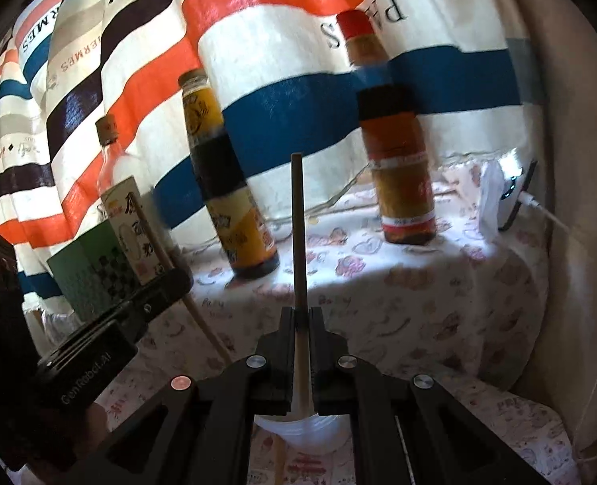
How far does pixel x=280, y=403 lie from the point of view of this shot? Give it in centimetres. 6.4 cm
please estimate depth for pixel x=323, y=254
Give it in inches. 10.7 in
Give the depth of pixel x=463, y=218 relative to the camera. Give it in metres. 0.240 m
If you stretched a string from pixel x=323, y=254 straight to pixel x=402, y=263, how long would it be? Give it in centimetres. 9.1 cm
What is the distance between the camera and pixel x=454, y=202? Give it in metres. 0.271 m
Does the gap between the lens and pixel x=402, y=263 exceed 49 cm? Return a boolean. false
